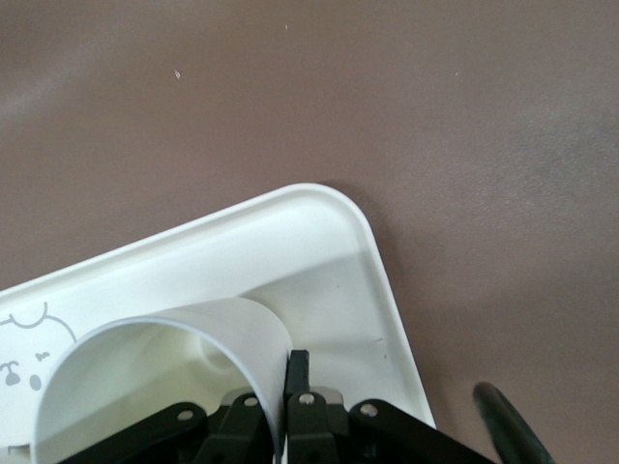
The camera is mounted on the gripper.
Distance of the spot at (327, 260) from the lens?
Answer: Approx. 18.6 cm.
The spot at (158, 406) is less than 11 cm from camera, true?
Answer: No.
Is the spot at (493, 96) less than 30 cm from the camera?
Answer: Yes.
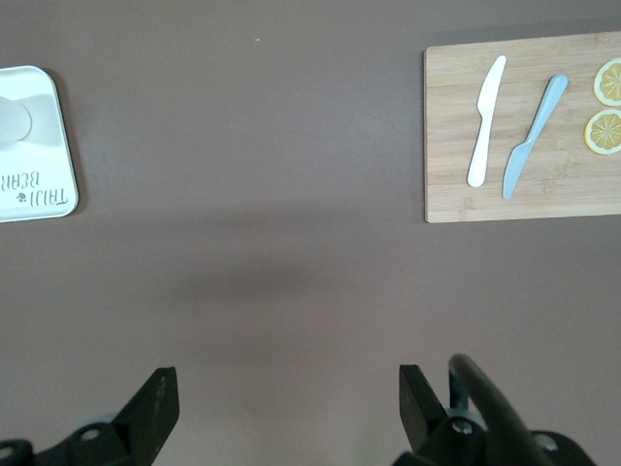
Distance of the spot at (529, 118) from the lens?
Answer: Approx. 50.8 cm.
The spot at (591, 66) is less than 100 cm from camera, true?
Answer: Yes.
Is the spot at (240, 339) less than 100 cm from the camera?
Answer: Yes.
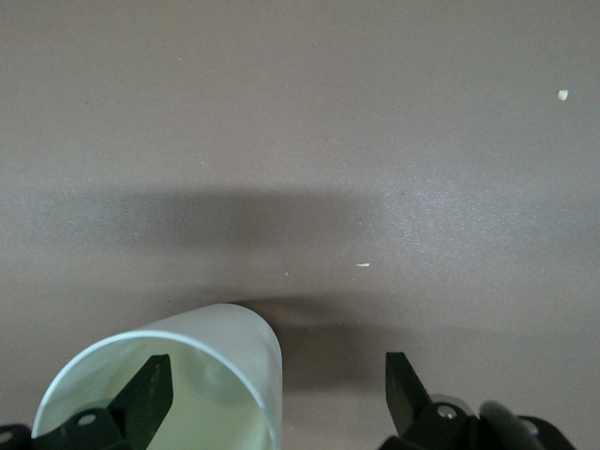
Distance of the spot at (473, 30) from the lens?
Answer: Approx. 17.5 cm.
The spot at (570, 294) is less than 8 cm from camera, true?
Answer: No.
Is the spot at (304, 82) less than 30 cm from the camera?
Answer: Yes.
